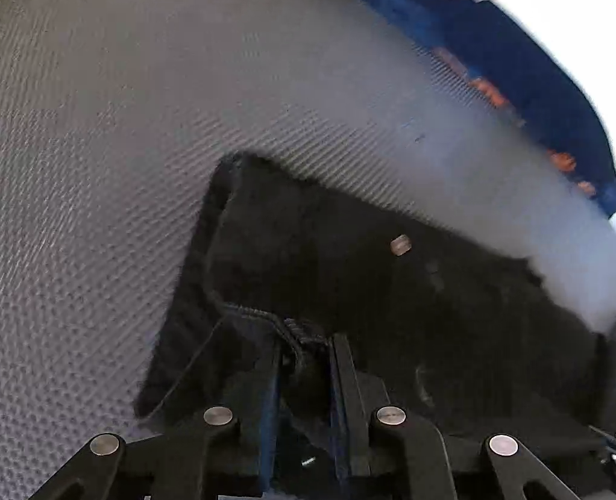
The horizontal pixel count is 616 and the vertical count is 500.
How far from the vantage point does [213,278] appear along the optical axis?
0.188 metres

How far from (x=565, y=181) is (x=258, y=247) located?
22.08 inches

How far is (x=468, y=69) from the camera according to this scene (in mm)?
402

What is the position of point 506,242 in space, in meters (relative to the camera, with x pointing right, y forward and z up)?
(0.203, 0.343, 0.007)

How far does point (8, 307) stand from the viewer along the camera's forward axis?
13.9cm

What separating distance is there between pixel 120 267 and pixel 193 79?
142mm

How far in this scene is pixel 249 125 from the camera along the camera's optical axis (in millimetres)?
241

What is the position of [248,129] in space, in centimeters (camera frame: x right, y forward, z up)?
(-4.0, 23.9, 8.1)

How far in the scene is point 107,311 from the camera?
6.47 inches

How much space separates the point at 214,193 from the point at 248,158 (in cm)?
3.2

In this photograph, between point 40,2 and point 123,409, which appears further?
point 40,2

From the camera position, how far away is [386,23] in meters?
0.386

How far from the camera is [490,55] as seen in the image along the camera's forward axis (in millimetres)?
374

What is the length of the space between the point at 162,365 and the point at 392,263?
0.506ft

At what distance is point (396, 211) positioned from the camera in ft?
0.858

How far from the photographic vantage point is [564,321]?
0.348 metres

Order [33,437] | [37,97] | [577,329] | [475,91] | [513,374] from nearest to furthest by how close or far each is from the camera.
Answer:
[33,437], [37,97], [513,374], [577,329], [475,91]

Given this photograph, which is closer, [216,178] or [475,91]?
[216,178]

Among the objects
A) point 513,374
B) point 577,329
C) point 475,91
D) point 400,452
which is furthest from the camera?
point 475,91

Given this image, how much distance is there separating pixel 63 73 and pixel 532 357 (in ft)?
1.468

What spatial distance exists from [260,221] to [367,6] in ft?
1.147

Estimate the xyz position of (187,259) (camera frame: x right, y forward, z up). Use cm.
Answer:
(-6.4, 19.1, -0.5)
